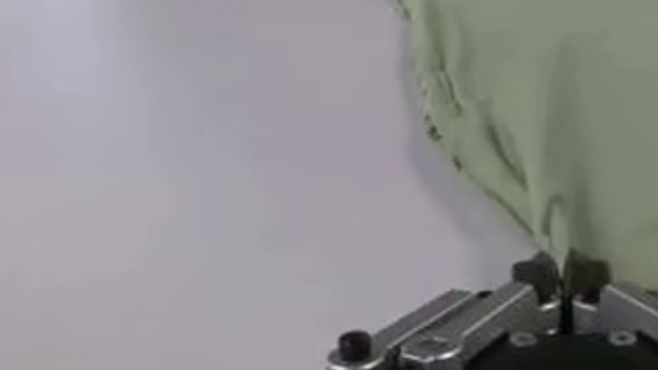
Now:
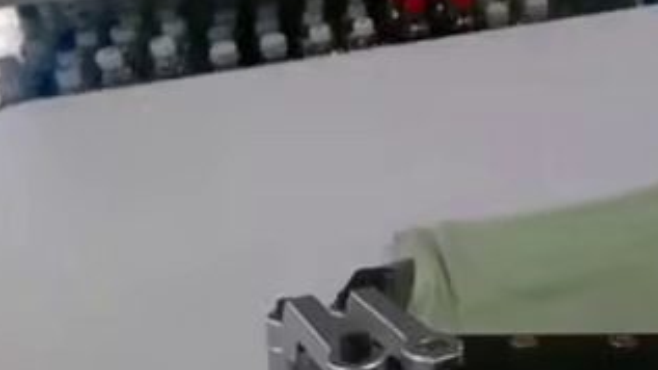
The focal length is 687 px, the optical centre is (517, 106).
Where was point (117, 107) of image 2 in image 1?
out of view
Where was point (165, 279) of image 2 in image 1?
[148, 9]
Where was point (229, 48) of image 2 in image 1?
out of view
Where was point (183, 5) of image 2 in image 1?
out of view
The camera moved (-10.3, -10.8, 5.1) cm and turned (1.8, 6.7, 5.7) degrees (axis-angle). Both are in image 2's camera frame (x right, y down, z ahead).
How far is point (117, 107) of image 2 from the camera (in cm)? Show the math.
Same point in image 1: out of view, so can't triangulate
Estimated depth ≈ 47.7 cm
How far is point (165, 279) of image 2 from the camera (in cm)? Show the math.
Same point in image 1: (148, 9)
Lens distortion: small
Corrected for the turn = (148, 9) rotated by (-1.8, -6.7, -5.7) degrees = (31, 68)
Parallax in y = 68 − 279 = -211 px
Pixels from centre = 68 − 106 = -38 px
Depth = (focal length × move down − pixels from centre × move ahead) ÷ parallax = (687 × (-10.8) − (-38) × 5.1) ÷ (-211) = (-7419.6 − (-193.8)) ÷ (-211) = -7225.8 ÷ (-211) = 34.2 cm
